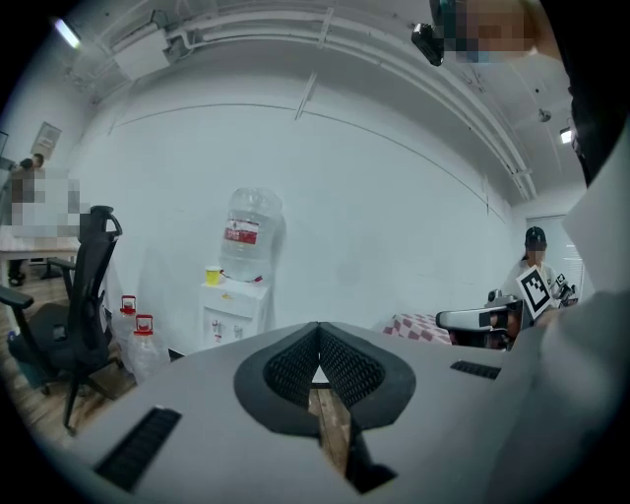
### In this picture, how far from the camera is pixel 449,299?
1100 mm.

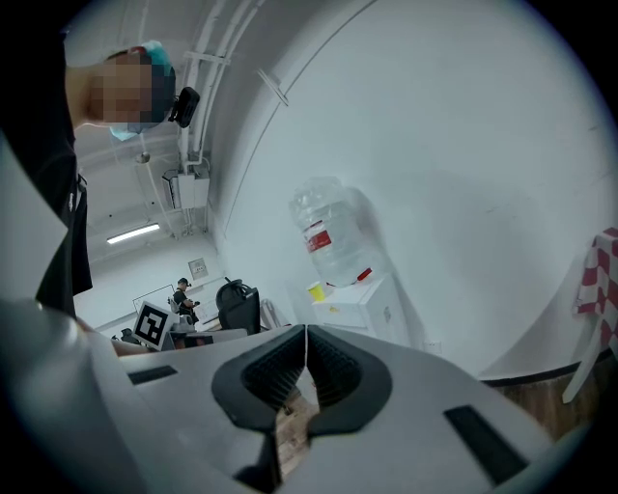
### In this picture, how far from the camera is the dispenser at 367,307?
445 mm.

